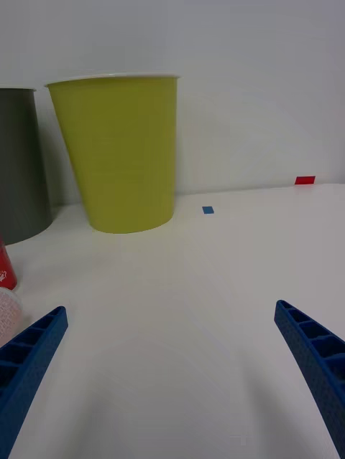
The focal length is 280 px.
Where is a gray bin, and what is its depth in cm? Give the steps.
Location: (24, 204)
Edges: (25, 89), (25, 239)
Span in pixels = 239 - 89 = 150 px
Actual span ~ 23.4 cm
Distance = focal length * actual span / span in pixels = 280 * 23.4 / 150 = 43.7 cm
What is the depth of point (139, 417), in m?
0.195
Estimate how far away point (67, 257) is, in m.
0.406
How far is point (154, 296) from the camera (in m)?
0.315
